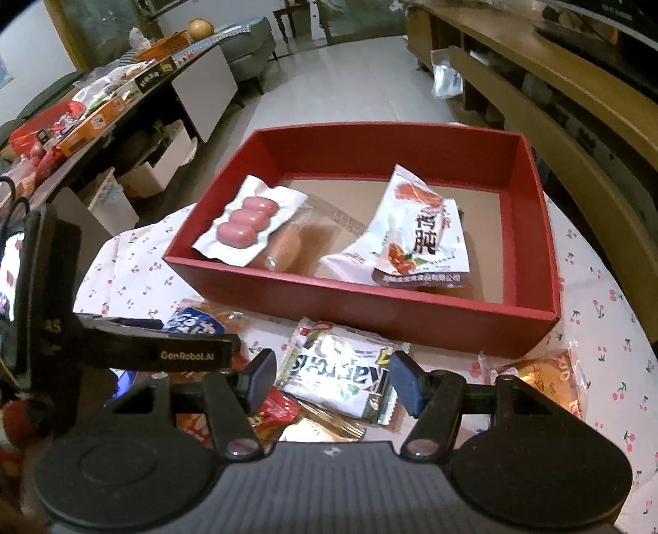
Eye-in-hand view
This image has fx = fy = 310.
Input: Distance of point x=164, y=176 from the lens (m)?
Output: 0.708 m
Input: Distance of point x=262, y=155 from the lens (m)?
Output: 0.315 m
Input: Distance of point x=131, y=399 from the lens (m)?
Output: 0.066 m
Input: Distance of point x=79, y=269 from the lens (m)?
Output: 0.399 m
